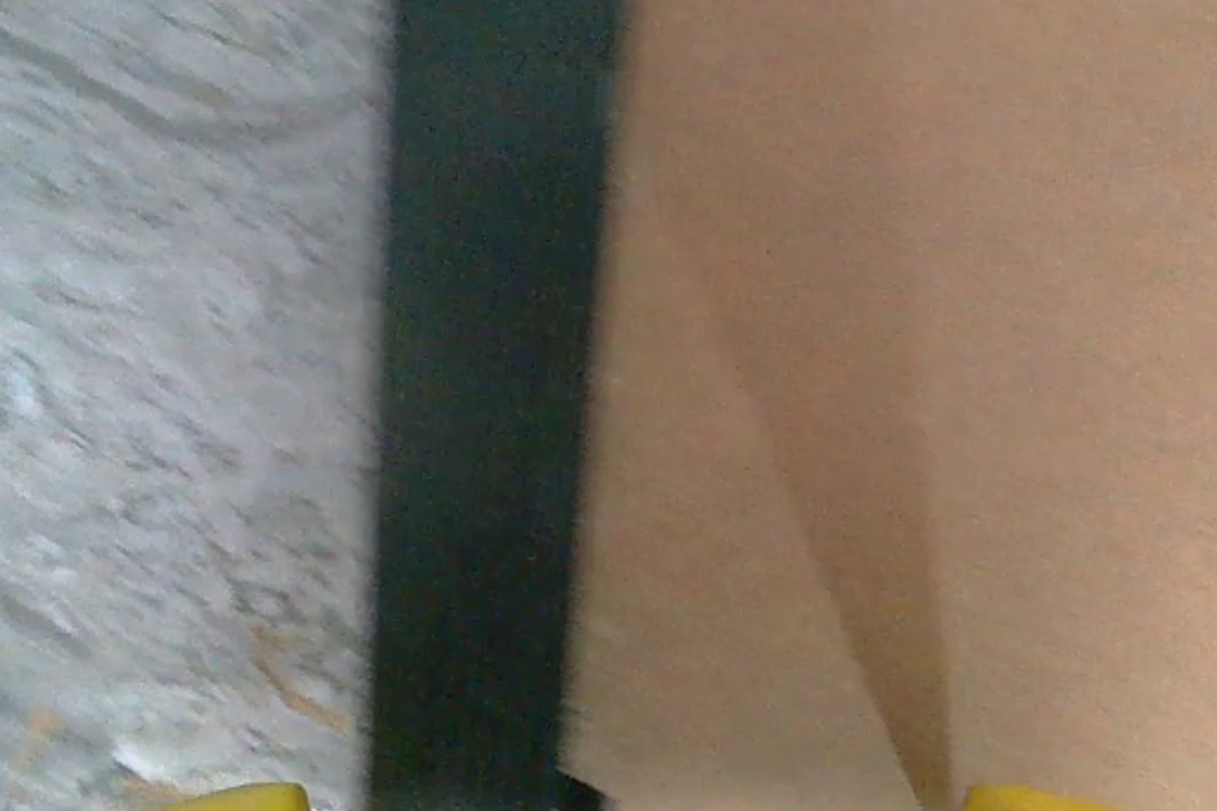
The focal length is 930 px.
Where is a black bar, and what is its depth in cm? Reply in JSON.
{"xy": [508, 1], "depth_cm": 9.3}
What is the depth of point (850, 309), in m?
0.10
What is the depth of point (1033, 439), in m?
0.11
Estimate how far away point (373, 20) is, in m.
0.09
